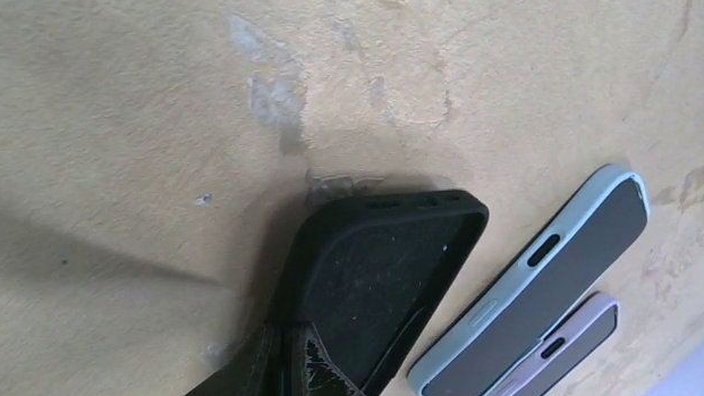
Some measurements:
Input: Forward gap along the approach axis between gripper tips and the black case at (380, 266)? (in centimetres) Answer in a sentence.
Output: Measured along the approach axis, the fingertips are short of the black case at (380, 266) by 2.6 cm.
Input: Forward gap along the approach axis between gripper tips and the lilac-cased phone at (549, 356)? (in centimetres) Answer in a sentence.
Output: Measured along the approach axis, the fingertips are short of the lilac-cased phone at (549, 356) by 8.4 cm.
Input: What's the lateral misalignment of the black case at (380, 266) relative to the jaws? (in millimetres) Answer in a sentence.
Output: I need to move sideways to line up with the black case at (380, 266), and the move is 31 mm to the right.
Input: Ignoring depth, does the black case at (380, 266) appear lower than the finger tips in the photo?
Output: No.
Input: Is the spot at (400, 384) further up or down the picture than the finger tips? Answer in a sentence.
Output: In the picture, the spot at (400, 384) appears further down.
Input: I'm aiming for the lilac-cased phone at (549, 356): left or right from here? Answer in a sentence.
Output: With the gripper as reference, the lilac-cased phone at (549, 356) sits to the right.
